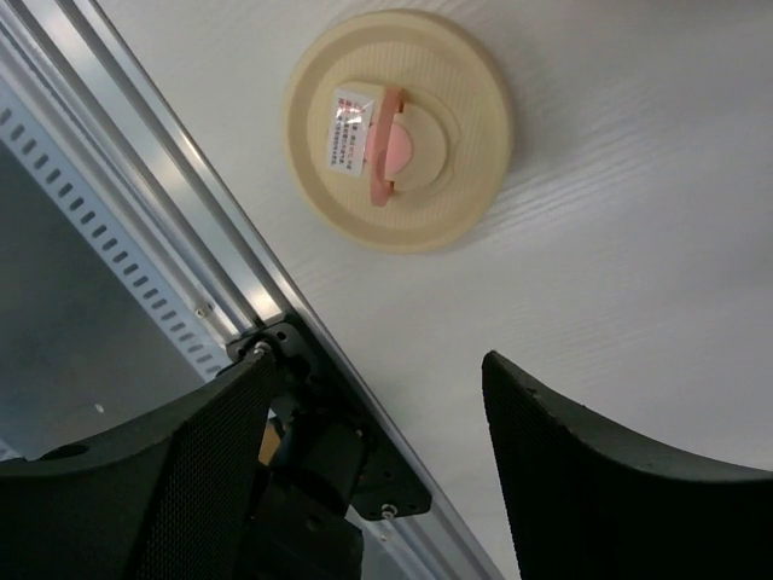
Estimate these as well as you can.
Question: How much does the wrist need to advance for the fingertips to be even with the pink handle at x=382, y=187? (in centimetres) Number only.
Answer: 9.7

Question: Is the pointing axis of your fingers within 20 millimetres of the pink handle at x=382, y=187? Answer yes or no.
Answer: yes

